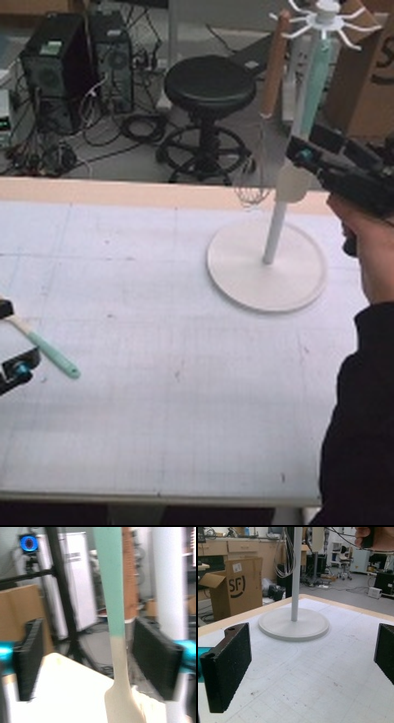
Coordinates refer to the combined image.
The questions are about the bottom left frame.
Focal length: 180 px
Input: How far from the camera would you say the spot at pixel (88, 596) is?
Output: About 101.7 inches.
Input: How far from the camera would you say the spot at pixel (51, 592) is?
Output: About 79.7 inches.
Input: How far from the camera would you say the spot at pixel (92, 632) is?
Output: About 106.7 inches.
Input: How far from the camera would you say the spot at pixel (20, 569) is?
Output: About 96.0 inches.
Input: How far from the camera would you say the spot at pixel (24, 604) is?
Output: About 74.6 inches.
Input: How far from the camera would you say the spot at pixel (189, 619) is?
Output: About 67.7 inches.
